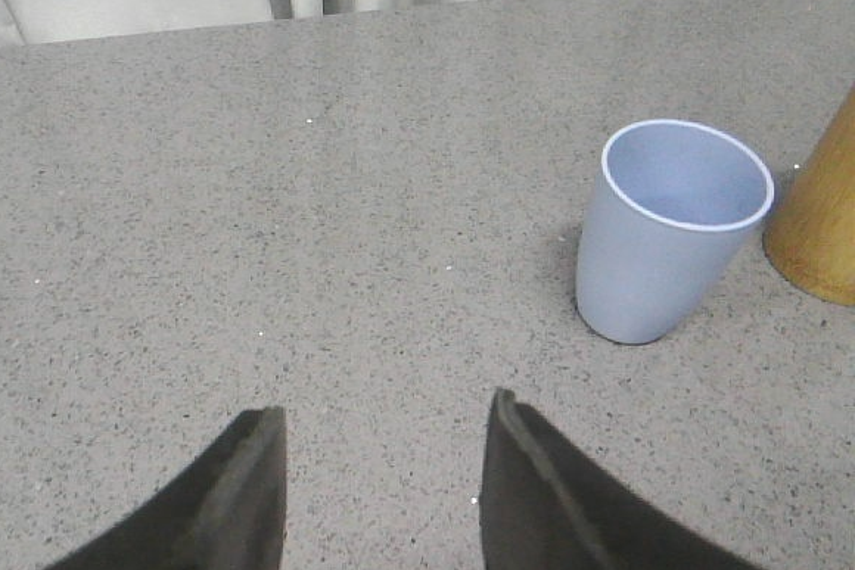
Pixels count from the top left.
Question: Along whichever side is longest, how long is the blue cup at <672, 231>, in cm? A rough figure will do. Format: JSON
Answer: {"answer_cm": 12}

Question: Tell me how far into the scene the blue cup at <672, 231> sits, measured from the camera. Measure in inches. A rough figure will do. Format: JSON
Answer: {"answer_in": 12}

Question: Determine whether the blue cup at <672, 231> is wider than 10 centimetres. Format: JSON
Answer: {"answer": false}

